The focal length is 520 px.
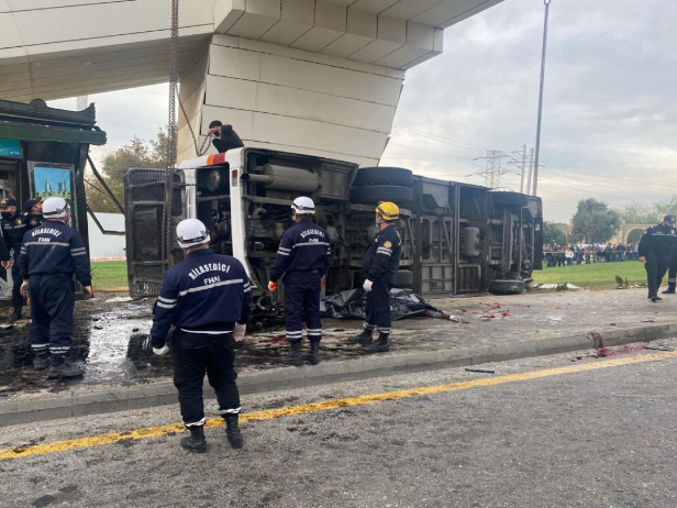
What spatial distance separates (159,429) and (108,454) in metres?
0.49

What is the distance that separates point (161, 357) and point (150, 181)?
3231mm

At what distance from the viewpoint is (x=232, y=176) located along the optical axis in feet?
22.3

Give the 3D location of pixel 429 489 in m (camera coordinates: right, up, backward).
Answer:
(0.51, -1.32, -2.91)

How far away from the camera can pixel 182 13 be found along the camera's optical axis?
9710 millimetres

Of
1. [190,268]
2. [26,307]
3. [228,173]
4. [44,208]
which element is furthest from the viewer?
[26,307]

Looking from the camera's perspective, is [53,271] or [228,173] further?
[228,173]

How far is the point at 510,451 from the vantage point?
135 inches

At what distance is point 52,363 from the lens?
186 inches

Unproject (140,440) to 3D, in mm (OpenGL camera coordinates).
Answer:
(-1393, -1308, -3639)

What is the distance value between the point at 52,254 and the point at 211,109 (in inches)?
251

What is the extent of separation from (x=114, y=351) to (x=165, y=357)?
74cm

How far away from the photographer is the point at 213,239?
23.9ft

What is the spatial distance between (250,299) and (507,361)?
3.55 metres

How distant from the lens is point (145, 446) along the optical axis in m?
3.53

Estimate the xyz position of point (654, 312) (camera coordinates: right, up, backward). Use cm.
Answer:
(558, -104, -924)

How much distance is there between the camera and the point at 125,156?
107ft

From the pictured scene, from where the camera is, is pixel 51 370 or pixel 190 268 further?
pixel 51 370

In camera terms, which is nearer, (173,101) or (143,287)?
(173,101)

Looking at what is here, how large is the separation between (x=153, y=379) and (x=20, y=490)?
1702 mm

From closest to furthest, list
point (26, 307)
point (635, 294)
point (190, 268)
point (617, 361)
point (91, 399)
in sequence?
point (190, 268)
point (91, 399)
point (617, 361)
point (26, 307)
point (635, 294)

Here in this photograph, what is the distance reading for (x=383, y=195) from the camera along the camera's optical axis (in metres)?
8.12

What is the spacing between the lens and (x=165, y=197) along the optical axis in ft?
23.2
